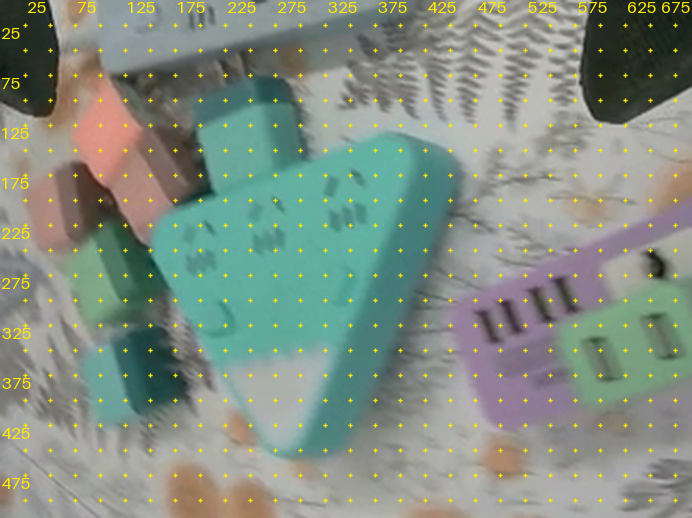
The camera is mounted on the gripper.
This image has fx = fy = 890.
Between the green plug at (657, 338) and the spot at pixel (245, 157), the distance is 20.6 cm.
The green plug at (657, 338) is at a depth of 23.5 cm.
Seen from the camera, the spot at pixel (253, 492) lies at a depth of 43.2 cm.
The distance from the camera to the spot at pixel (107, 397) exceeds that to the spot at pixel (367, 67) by 7.8 cm.
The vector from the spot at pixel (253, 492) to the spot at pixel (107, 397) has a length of 9.0 cm.
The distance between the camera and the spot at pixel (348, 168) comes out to 34.5 cm.
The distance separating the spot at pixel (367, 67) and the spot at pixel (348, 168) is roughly 5.6 cm.
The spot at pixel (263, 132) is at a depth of 37.9 cm.
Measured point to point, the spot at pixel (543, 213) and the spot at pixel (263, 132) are 12.5 cm apart.
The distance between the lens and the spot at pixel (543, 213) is 33.2 cm.
